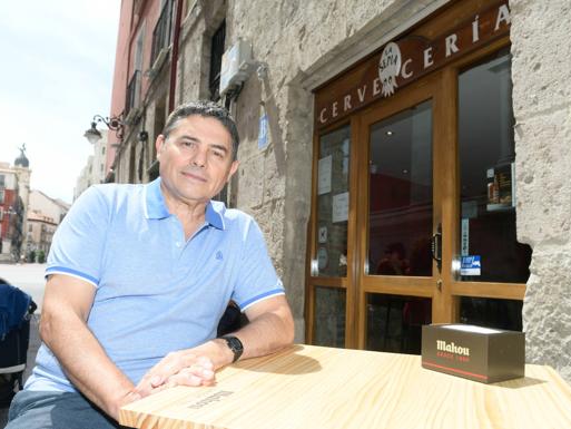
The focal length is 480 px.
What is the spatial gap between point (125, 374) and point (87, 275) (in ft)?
1.21

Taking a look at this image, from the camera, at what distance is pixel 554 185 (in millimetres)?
1920

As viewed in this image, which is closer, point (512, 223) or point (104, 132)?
point (512, 223)

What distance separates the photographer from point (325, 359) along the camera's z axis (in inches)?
61.4

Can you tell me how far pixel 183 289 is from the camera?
1.75 m

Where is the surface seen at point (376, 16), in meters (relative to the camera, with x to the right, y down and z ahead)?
(0.59, -1.28, 3.09)

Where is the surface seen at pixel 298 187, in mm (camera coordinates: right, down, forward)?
(116, -232, 4145)

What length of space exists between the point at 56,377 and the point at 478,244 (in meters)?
2.11

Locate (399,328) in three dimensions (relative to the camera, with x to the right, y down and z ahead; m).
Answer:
(0.77, 0.77, 3.22)

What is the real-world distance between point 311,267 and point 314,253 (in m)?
0.13

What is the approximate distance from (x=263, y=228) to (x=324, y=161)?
33.5 inches

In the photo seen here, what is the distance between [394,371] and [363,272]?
2.11 metres

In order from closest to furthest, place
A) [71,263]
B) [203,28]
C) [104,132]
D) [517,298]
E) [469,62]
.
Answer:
[71,263]
[517,298]
[469,62]
[203,28]
[104,132]

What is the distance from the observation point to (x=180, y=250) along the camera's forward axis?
1.80 metres

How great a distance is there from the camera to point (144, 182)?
36.4ft

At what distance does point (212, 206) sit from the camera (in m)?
2.01

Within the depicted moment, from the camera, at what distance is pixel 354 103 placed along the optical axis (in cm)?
371

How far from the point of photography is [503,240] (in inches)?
97.9

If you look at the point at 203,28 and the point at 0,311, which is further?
the point at 203,28

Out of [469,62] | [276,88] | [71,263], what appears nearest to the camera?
[71,263]

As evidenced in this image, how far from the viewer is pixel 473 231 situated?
104 inches

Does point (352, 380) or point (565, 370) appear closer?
point (352, 380)

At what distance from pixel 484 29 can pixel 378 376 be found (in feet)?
6.86
